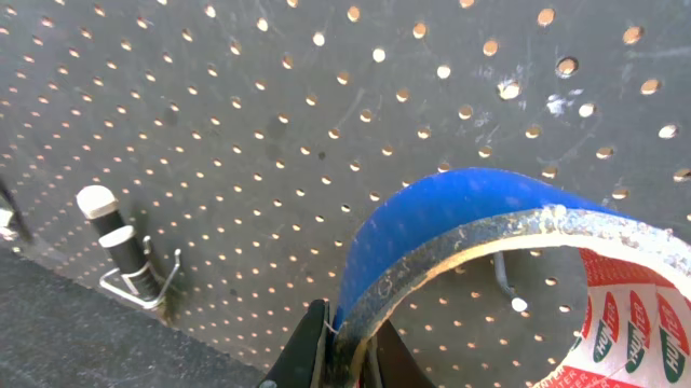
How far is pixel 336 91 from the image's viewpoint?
158 mm

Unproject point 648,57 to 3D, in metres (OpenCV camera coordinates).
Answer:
(0.101, -0.046, 0.116)

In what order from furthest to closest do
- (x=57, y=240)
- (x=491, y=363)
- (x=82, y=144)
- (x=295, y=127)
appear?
(x=57, y=240) > (x=82, y=144) > (x=491, y=363) > (x=295, y=127)

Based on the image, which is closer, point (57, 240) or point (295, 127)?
point (295, 127)

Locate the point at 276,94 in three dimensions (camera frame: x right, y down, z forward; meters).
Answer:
(-0.032, -0.049, 0.168)

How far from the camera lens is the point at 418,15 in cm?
13.1

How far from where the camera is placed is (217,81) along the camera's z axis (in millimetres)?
175

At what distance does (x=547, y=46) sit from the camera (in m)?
0.123

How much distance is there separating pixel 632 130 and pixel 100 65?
9.96 inches

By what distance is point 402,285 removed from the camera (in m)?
0.076

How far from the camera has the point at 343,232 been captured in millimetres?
199

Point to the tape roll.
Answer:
[464,220]

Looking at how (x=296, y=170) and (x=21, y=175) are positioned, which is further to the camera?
(x=21, y=175)

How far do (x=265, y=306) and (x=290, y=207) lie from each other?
0.333 ft

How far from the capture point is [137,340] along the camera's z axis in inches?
12.86

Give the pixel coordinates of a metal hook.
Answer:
[500,272]

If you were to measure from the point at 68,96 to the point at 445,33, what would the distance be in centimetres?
22.3

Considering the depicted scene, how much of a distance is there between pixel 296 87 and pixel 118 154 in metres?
0.144

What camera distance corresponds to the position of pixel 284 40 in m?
0.153
